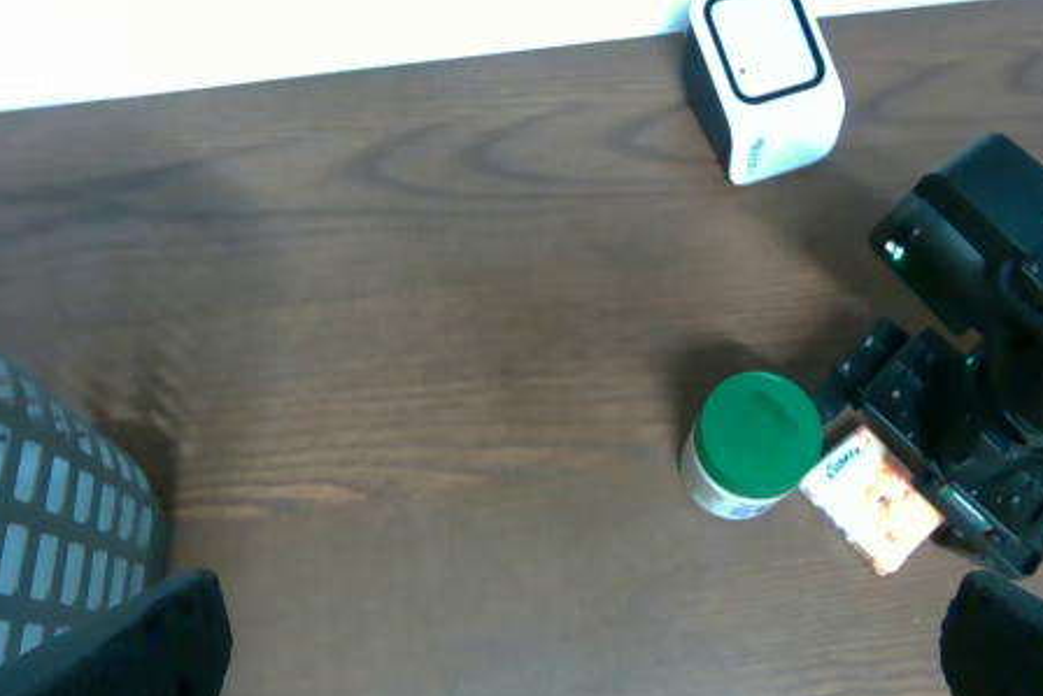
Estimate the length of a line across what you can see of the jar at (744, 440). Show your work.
Actual size ≈ 6.4 cm
Edges: (706, 402), (793, 489)
Apparent size = √((793 - 706)² + (489 - 402)²) = 123 px
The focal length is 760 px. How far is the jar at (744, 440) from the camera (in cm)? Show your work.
Distance from the camera = focal length × actual size / apparent size = 760 × 6.4 / 123 = 39.5 cm
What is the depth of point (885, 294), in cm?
53.4
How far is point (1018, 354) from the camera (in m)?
0.307
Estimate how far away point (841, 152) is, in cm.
58.4
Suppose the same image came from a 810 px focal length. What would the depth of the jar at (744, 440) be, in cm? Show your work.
Distance from the camera = focal length × actual size / apparent size = 810 × 6.4 / 123 = 42.1 cm
